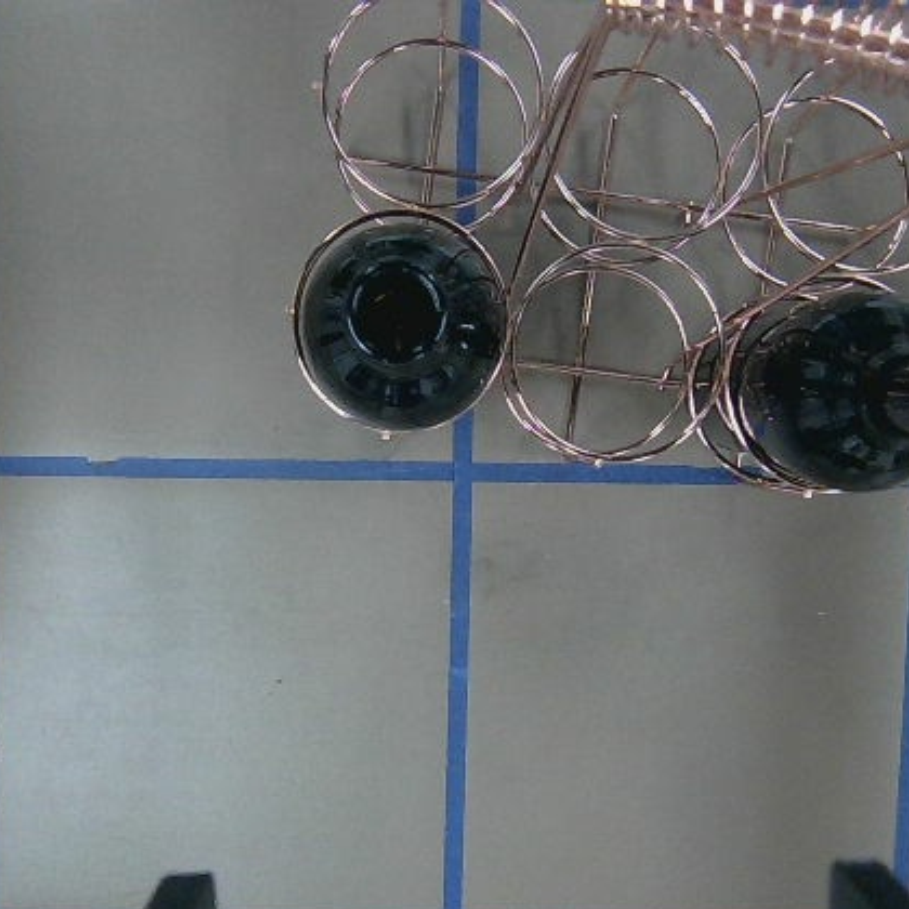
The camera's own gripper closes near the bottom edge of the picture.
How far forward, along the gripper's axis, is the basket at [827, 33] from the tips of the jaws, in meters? approximately 0.037m
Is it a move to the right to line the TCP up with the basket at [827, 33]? yep
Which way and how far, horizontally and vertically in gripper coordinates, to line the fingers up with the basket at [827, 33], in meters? right: 0.059m, up: 0.146m
